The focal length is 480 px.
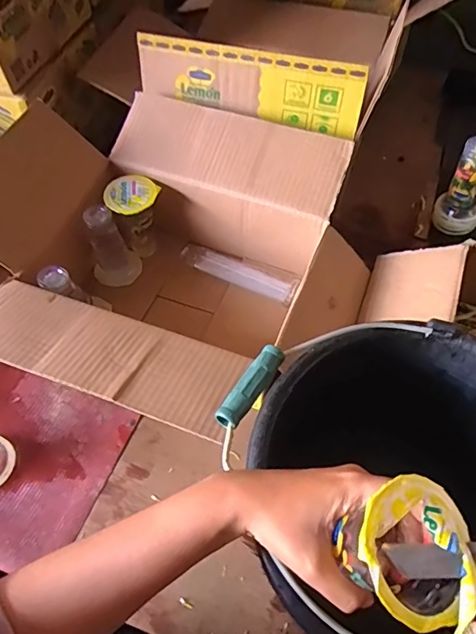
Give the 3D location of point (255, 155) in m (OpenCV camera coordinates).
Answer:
(0.024, -0.225, 0.685)

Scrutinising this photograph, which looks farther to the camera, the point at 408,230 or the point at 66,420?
the point at 408,230

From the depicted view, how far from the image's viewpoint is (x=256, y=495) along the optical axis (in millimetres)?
293

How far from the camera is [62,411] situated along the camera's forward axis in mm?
629

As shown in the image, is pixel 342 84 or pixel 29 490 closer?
pixel 29 490

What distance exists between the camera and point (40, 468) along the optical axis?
0.589 metres

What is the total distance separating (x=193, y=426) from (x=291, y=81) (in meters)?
0.509

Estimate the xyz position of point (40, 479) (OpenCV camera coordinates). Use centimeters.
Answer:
(-24.4, 20.1, 58.1)

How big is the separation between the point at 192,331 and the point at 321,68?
0.403m

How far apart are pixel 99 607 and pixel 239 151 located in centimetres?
58.4

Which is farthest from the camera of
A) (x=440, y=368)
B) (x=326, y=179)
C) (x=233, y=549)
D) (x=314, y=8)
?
(x=314, y=8)

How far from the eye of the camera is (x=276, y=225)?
680 mm

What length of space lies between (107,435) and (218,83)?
52.9 centimetres

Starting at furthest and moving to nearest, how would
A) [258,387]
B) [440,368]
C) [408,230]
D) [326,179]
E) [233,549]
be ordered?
[408,230]
[326,179]
[233,549]
[440,368]
[258,387]

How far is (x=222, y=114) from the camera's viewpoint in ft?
2.309

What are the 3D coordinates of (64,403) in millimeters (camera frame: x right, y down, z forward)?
(-232, 116, 633)

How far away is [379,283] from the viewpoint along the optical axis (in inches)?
25.96

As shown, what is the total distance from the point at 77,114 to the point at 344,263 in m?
0.573

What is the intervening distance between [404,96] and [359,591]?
1031 millimetres

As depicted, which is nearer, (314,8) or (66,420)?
(66,420)

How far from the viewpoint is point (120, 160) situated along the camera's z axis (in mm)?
713

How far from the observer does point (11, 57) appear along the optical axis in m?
0.720

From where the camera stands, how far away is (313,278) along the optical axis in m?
0.606
